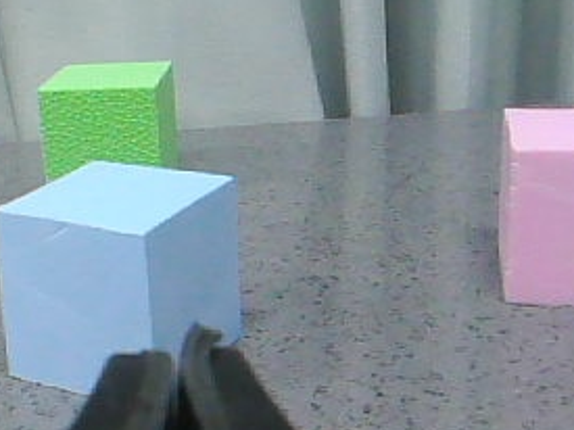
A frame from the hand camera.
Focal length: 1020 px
Question: What's the camera depth reading for the table @ <401, 414>? Give it in centimeters.
Answer: It's roughly 32.0cm from the lens.

